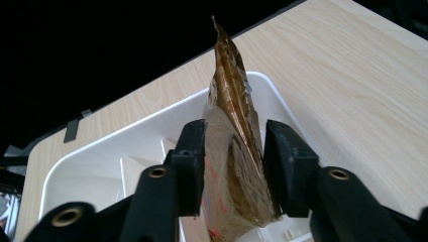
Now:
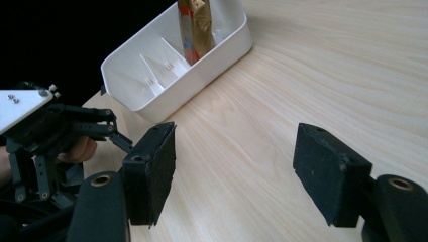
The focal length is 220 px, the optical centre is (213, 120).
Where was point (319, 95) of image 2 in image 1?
out of view
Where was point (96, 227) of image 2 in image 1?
on the gripper
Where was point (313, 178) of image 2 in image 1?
on the gripper
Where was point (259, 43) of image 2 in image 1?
hidden
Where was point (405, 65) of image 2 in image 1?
out of view
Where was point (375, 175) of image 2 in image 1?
out of view
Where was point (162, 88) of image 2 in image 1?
hidden
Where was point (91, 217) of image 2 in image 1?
on the gripper
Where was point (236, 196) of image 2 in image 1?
out of view
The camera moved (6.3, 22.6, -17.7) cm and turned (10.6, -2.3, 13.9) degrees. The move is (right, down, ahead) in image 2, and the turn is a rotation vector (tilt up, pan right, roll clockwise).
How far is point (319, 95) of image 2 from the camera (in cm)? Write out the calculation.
In image 1: out of view, so can't triangulate
Depth by eye ≈ 25.4 cm
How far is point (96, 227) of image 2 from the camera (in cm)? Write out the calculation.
In image 1: it moves with the camera, so can't triangulate
Depth by eye ≈ 5.0 cm
